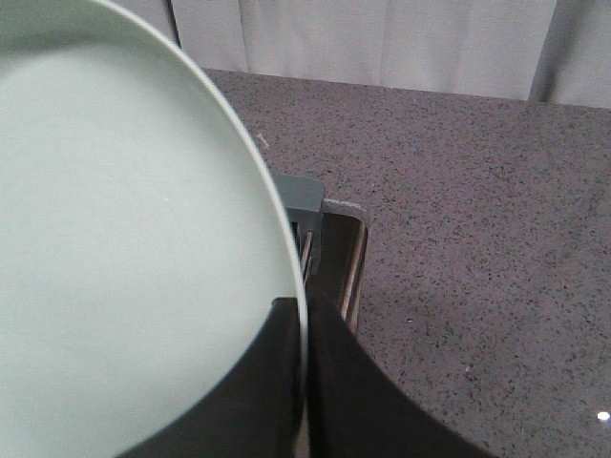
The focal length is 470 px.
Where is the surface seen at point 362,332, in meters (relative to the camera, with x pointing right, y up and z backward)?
(0.039, -0.075, -0.305)

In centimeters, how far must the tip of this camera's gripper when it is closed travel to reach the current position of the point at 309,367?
2.0

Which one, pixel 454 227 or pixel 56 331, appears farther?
pixel 454 227

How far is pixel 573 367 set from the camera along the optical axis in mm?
289

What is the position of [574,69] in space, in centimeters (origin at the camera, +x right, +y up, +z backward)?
(26.2, 14.1, -45.8)

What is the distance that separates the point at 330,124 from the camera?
0.456 meters

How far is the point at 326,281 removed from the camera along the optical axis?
1.162ft

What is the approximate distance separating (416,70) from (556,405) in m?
0.335

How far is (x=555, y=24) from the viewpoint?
0.444m

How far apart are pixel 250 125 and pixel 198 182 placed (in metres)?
0.321

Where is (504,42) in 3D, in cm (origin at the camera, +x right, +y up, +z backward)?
(19.0, 16.2, -44.5)

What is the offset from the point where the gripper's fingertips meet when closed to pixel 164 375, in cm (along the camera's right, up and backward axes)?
(-4.3, -2.0, -3.0)

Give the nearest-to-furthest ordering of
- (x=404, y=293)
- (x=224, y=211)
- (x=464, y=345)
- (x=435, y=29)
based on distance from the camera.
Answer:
(x=224, y=211), (x=464, y=345), (x=404, y=293), (x=435, y=29)

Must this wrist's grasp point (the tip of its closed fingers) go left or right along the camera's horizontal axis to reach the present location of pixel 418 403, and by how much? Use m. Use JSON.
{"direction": "right", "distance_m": 0.067}

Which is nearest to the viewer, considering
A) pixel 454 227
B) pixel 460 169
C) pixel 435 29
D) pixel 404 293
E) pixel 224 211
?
pixel 224 211

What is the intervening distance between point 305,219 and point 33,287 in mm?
238

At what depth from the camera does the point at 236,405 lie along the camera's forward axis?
2.79 inches

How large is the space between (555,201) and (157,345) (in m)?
0.346

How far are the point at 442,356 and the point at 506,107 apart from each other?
0.290 meters

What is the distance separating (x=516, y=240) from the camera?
35.6 centimetres

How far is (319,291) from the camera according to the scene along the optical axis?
1.158 feet

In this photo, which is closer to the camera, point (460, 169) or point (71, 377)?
point (71, 377)

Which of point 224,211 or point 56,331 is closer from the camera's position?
point 224,211

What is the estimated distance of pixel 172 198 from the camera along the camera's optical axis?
0.147 m

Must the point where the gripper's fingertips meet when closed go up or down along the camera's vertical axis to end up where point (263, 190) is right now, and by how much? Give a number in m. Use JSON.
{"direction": "up", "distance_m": 0.037}

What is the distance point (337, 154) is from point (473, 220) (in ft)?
0.426

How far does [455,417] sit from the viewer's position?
0.269m
